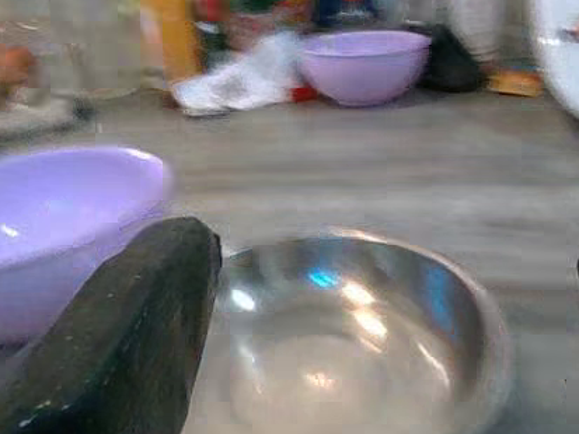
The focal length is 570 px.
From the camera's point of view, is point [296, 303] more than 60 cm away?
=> no
